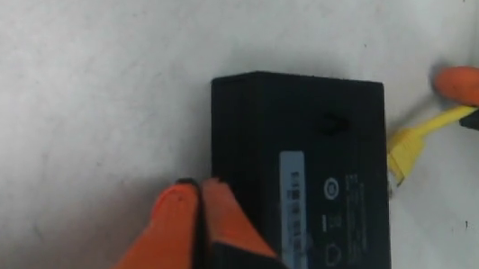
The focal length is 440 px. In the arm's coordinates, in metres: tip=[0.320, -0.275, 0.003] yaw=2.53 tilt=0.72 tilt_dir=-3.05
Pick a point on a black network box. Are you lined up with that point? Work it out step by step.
Black network box: pixel (308, 168)
Where the gripper would land if it went straight down: (203, 211)
Gap right in the image ≈ 0.017 m
Gap up in the image ≈ 0.012 m
Image right, in the arm's axes = (cos(yaw), sin(yaw)) = (cos(2.53), sin(2.53)) = (-0.819, 0.574)
Image up, in the arm's axes = (-sin(yaw), cos(yaw)) = (-0.574, -0.819)
Move = gap right * image right + gap up * image up = 0.017 * (-0.819, 0.574) + 0.012 * (-0.574, -0.819) = (-0.021, 0.000) m
Target = tip + move = (0.320, -0.275) + (-0.021, 0.000) = (0.299, -0.275) m
Distance to move = sqrt((-0.021)^2 + 0.000^2) = 0.021 m
Lined up (within 0.02 m)? 0.021 >= 0.02, so no
